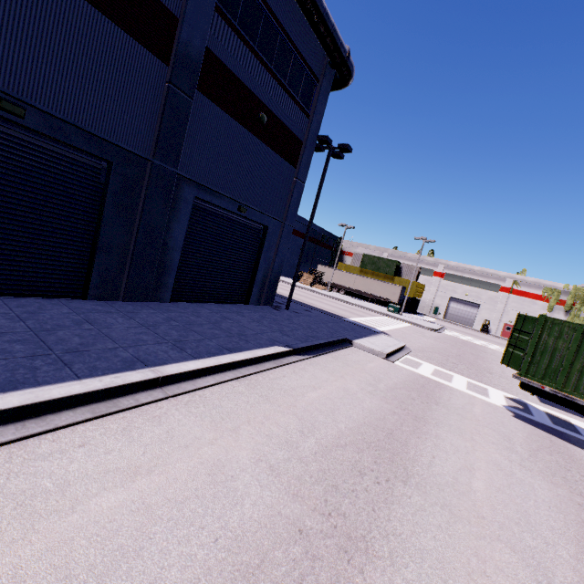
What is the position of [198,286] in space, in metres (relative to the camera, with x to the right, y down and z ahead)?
(-4.30, -0.23, 13.41)

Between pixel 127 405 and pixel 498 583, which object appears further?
pixel 127 405

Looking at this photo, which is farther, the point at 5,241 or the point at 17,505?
the point at 5,241

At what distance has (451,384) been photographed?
1213 cm

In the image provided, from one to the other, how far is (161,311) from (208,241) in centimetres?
424

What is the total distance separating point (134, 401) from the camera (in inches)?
203

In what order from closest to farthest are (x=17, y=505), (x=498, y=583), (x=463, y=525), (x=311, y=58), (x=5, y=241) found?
(x=17, y=505) → (x=498, y=583) → (x=463, y=525) → (x=5, y=241) → (x=311, y=58)

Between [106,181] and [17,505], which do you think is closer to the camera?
[17,505]

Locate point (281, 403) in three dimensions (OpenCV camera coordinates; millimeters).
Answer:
(-238, 2539, 6633)

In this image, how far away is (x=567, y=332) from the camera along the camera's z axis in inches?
356

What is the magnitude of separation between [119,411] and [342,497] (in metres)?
3.79

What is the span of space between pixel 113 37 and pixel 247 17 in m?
5.91

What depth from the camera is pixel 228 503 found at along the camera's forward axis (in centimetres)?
371

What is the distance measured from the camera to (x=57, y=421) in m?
4.20

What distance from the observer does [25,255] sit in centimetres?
814

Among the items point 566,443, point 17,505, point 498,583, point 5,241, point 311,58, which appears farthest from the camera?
point 311,58

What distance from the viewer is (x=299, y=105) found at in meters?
15.1

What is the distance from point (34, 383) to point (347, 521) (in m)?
5.10

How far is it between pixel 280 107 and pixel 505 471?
1577 centimetres

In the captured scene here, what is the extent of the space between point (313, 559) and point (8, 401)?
4475mm

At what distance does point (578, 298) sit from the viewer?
150 ft

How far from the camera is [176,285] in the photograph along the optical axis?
12430 millimetres

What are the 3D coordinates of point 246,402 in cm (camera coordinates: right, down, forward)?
(-97, 238, 626)
